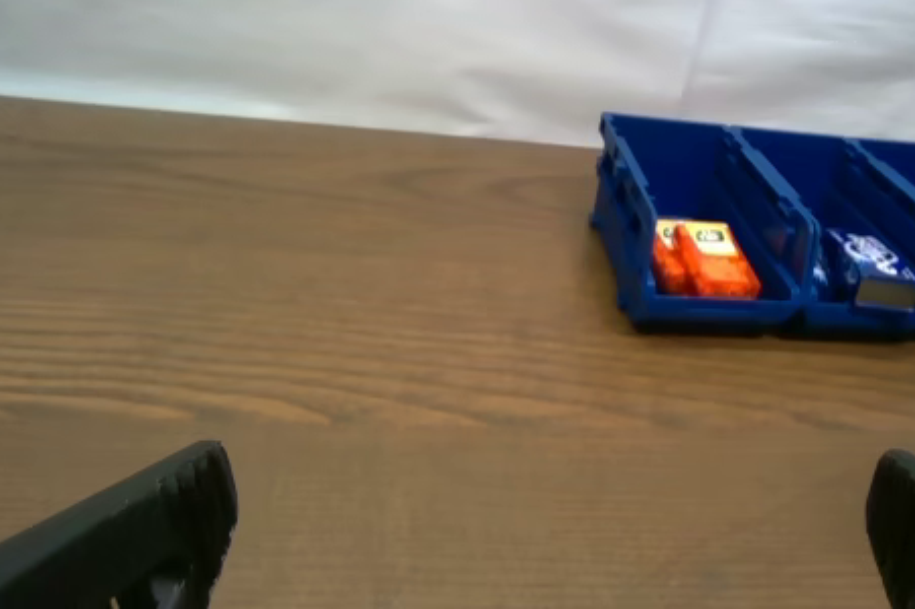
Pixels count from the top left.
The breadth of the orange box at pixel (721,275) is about 40 mm.
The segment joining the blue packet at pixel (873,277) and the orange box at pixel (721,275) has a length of 86 mm.
